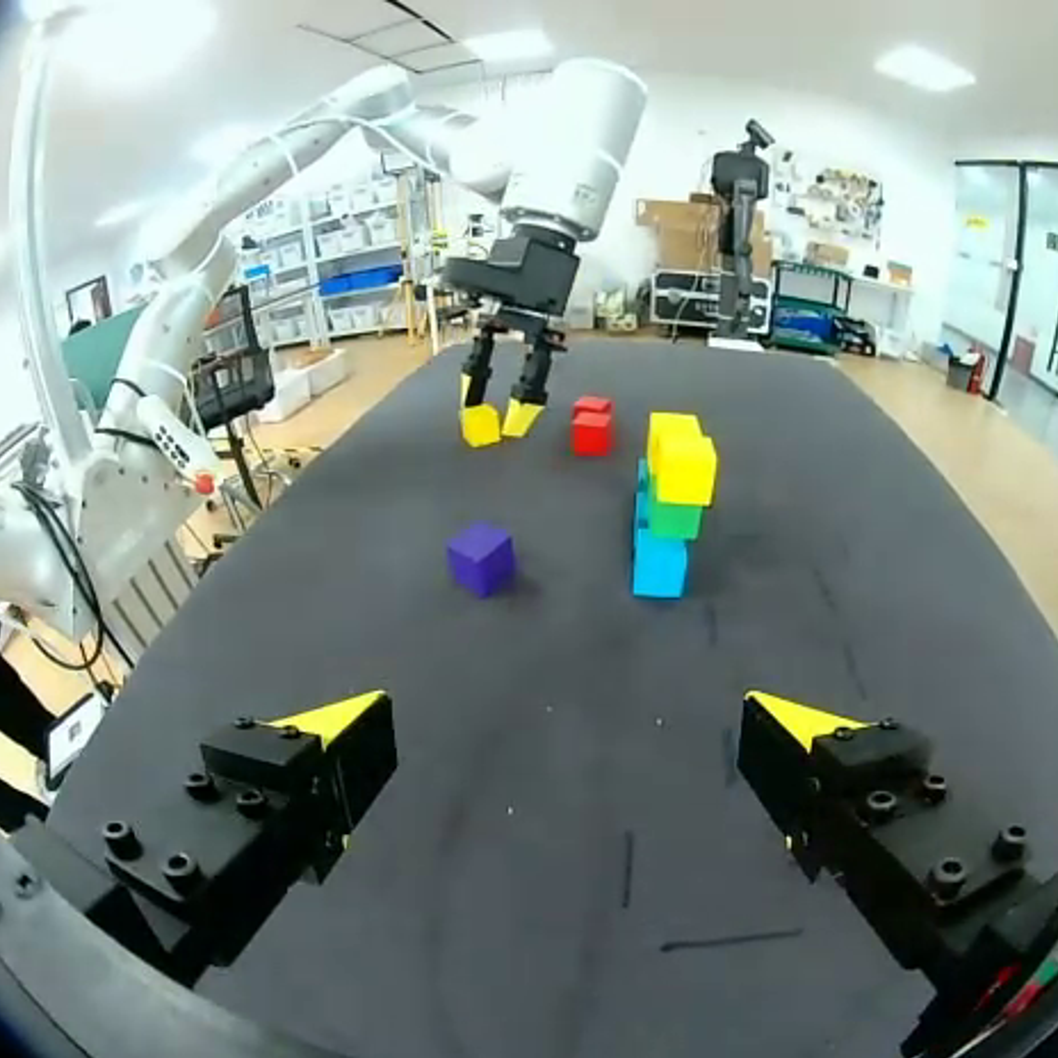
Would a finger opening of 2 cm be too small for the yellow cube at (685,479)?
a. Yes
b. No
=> a
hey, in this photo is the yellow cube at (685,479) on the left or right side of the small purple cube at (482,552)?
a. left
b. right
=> b
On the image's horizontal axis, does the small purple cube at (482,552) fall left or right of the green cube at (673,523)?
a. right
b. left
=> b
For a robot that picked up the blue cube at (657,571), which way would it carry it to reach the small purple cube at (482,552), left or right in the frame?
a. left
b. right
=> a
